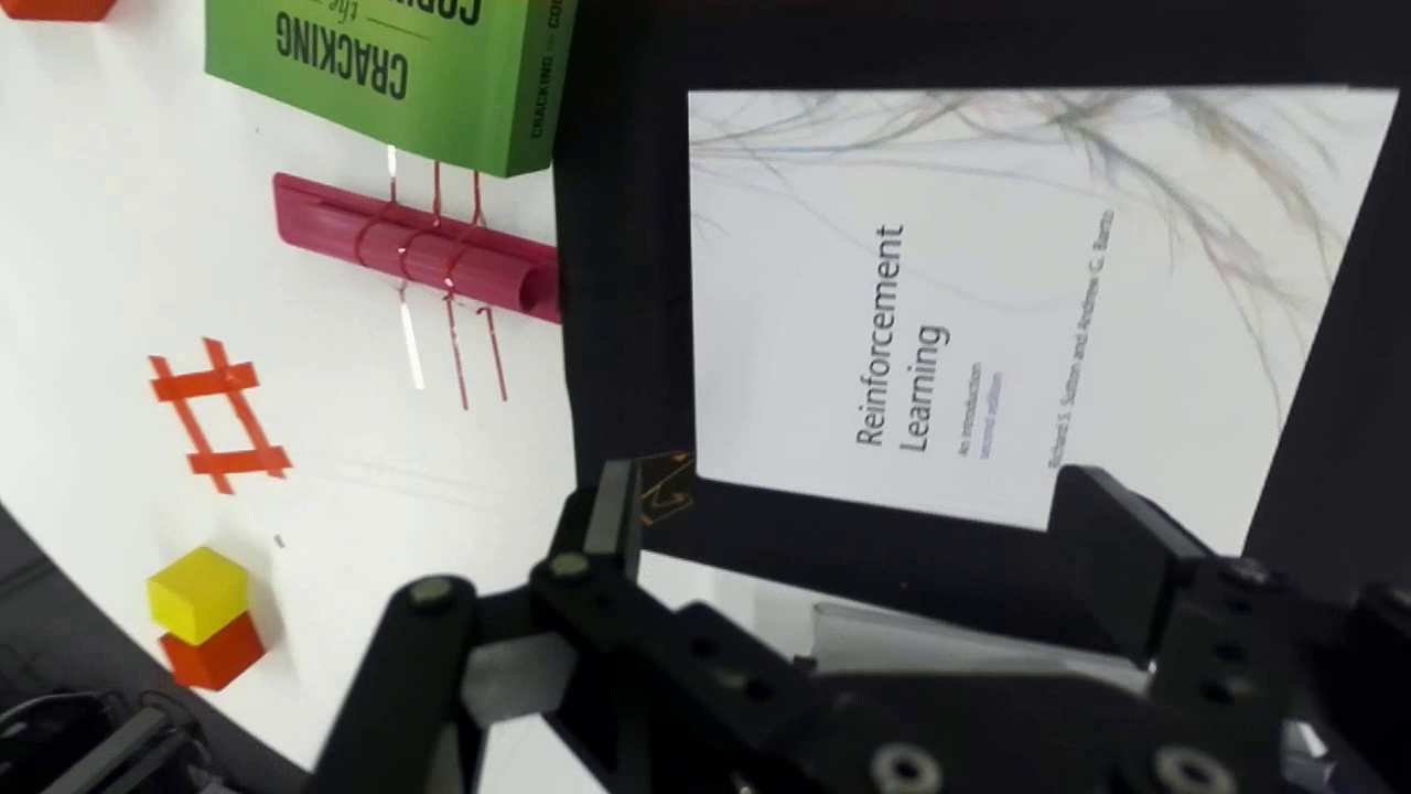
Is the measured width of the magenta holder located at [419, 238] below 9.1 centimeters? Yes
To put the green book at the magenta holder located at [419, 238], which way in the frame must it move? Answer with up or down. Down
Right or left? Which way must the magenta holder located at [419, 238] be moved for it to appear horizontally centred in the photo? Right
